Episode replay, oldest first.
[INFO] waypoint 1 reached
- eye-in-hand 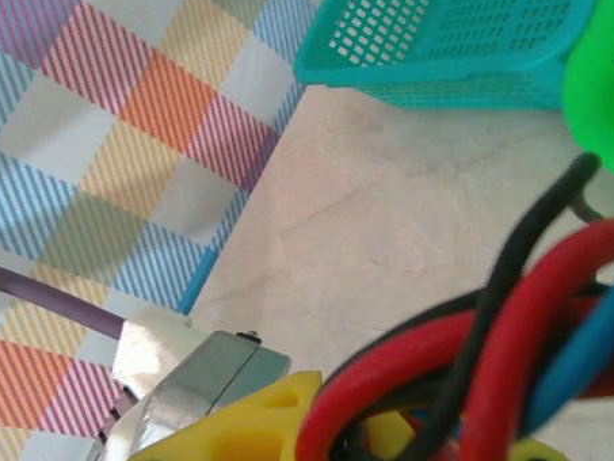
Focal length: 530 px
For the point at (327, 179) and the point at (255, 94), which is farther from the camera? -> That would be the point at (255, 94).
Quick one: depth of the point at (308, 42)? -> 0.463m from the camera.
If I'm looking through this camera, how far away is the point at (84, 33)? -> Roughly 0.548m.
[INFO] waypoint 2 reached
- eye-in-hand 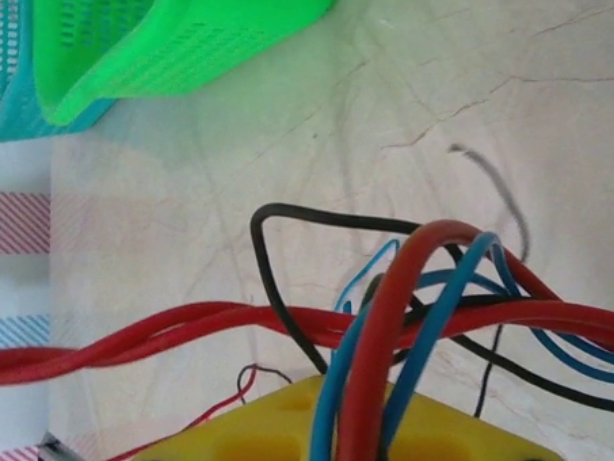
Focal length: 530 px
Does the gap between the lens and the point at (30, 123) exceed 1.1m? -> no
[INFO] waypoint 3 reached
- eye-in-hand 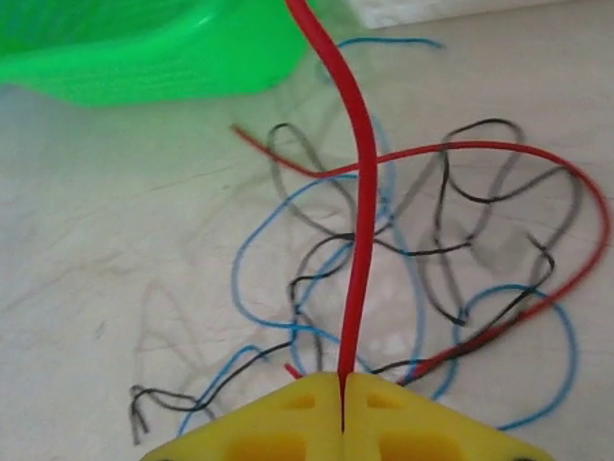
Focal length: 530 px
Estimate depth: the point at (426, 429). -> Roughly 0.072m from the viewpoint.
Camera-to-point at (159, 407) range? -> The depth is 0.287m.
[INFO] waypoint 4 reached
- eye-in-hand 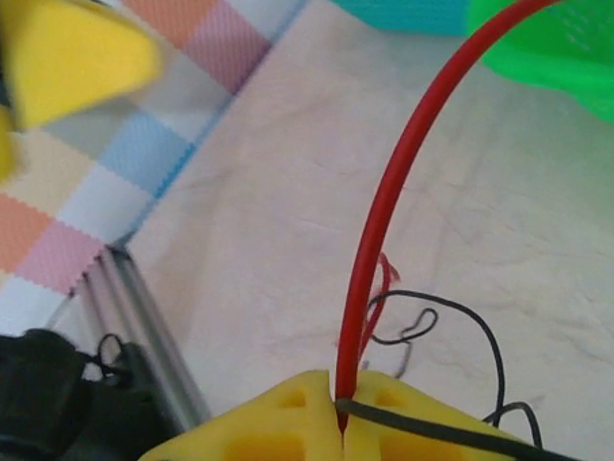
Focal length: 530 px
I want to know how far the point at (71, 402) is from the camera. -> 0.390m or so.
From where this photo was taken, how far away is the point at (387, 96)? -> 0.459m from the camera.
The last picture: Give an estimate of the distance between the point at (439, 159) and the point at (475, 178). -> That's roughly 0.039m.
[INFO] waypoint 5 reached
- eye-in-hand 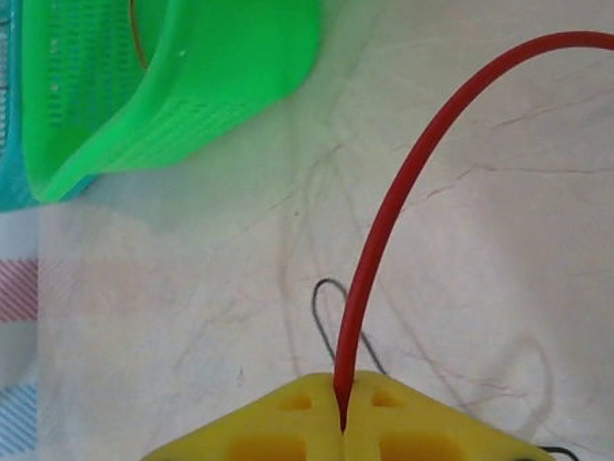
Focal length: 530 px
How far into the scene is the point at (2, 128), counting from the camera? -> That's 0.612m.
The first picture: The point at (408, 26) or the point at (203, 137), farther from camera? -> The point at (203, 137), it's more distant.
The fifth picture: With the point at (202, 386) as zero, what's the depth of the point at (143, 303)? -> Just about 0.085m.
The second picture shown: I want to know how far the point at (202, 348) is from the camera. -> I'd say 0.378m.
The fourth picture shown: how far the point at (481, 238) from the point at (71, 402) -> 0.305m or so.
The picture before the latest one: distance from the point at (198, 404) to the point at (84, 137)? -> Looks like 0.380m.
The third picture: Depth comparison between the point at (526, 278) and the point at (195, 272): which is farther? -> the point at (195, 272)
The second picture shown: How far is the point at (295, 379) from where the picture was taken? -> It's roughly 0.293m from the lens.
